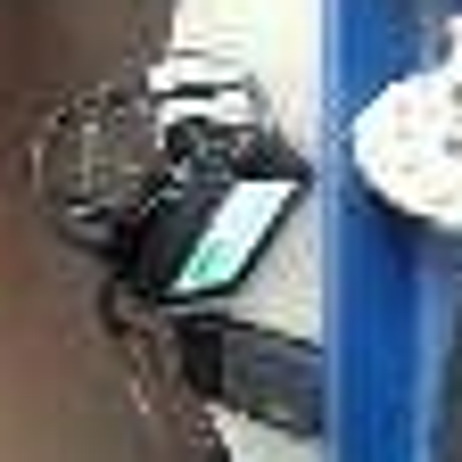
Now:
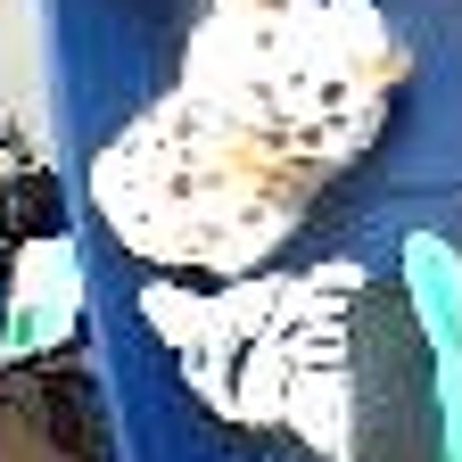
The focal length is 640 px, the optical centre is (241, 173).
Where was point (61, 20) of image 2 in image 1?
out of view
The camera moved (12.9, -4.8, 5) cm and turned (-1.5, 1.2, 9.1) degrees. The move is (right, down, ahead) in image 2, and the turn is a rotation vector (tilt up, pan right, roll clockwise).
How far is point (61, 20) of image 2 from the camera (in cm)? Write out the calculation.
In image 1: out of view, so can't triangulate
Depth by eye ≈ 32.1 cm
